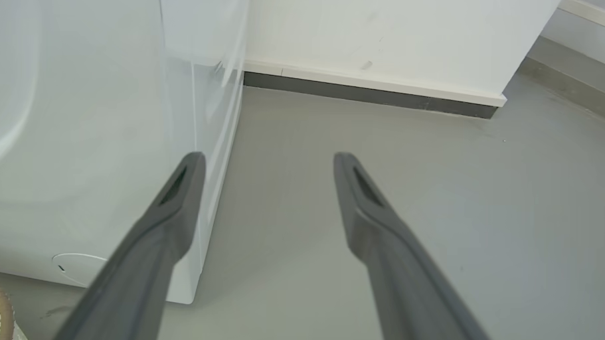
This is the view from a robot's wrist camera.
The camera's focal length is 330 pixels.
**what is distance between the point at (60, 117) and the point at (356, 50)
Measure in centimeters. Round it.**
73

**what is distance between the point at (511, 186) and the point at (62, 305)
Measure in centimeters. Round it.**
88

**what is distance between the point at (434, 166) and the point at (595, 60)
Measure in centimeters. Round it.**
98

